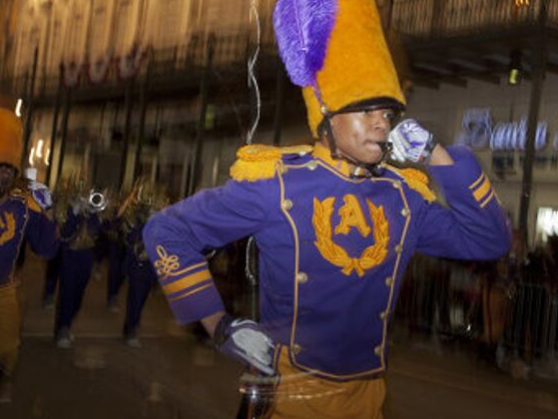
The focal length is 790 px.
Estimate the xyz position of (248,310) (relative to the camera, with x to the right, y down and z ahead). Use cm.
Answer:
(-44, 146, 1147)

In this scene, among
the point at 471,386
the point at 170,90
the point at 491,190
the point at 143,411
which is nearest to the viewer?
the point at 491,190

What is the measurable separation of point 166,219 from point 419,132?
866mm

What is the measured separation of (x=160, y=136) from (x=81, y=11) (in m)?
9.49

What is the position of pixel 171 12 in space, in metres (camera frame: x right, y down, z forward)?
(-3.54, -6.50, 25.83)

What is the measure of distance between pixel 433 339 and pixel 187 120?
1481 cm

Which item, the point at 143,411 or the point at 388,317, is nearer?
the point at 388,317

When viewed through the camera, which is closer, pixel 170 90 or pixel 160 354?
pixel 160 354

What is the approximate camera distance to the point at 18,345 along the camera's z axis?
488cm

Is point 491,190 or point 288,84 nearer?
point 491,190

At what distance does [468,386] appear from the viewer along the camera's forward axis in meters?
8.72

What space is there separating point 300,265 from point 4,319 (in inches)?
110

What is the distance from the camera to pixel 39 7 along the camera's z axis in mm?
34975

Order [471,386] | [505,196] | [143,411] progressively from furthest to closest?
[505,196] → [471,386] → [143,411]

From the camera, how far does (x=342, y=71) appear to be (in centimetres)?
251

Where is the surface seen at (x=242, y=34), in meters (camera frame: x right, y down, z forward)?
(-0.96, -4.63, 20.79)

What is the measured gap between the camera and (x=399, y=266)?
2.72 meters

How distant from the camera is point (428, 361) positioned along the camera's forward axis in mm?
9907

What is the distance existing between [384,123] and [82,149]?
92.7 ft

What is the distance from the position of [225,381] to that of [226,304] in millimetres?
3501

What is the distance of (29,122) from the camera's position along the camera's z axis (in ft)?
82.8

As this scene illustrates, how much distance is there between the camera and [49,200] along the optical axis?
5.39 m

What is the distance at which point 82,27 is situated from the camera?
31658 millimetres
